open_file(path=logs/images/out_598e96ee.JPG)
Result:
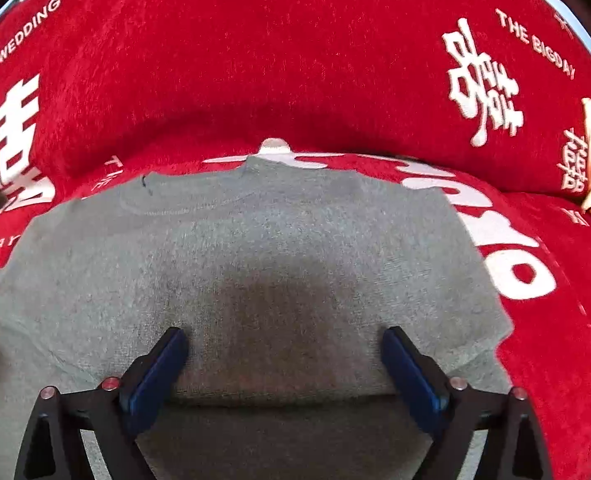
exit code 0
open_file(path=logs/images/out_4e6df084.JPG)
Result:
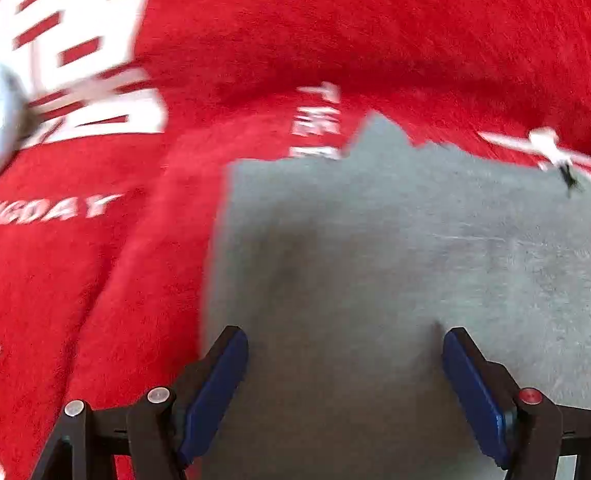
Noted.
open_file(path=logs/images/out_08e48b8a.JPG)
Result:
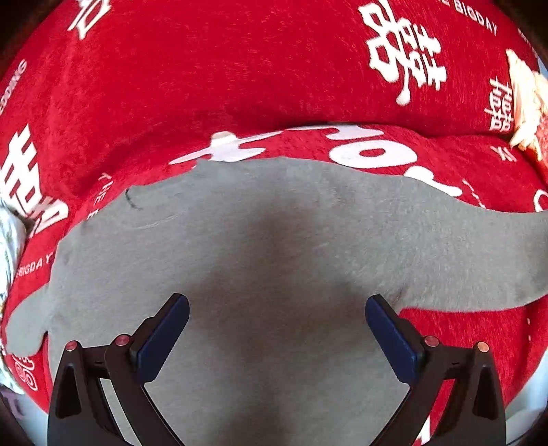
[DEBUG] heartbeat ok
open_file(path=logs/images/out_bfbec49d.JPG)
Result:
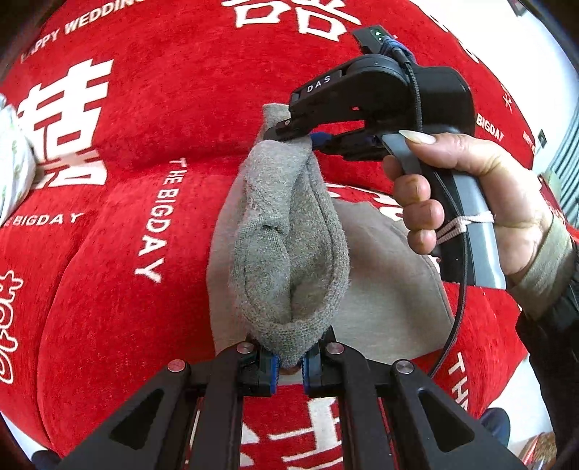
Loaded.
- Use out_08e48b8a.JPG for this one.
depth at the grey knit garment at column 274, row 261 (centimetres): 17
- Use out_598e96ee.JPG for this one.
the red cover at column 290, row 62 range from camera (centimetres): 23
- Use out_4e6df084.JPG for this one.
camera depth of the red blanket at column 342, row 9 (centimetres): 20
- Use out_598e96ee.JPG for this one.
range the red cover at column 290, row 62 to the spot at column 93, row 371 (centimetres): 32
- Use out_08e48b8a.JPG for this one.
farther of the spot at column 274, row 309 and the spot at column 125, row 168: spot at column 125, row 168
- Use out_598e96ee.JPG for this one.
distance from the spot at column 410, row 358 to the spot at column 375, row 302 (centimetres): 5
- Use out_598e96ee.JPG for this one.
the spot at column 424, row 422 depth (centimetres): 6
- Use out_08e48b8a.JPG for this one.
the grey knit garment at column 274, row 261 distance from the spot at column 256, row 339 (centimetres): 6
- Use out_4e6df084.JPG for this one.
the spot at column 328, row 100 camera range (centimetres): 27
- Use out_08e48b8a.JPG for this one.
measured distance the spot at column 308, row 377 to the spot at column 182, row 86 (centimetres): 32
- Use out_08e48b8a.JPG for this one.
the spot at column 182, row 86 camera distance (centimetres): 20
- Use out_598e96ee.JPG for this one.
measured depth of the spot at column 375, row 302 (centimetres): 13
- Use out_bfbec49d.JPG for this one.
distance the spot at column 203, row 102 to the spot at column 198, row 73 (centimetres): 6
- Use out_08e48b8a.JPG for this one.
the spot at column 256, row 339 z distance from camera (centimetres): 14
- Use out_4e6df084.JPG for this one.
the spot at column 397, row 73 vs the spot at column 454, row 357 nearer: spot at column 454, row 357
